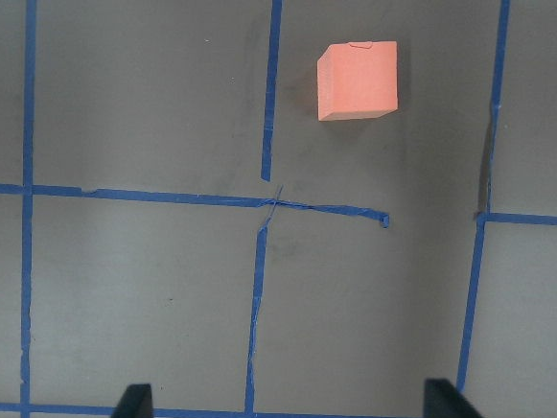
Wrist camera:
pre-approach TCP alignment for the orange block: Right by 0.081 m, up by 0.176 m.
TCP approach offset of the orange block: 0.259 m.
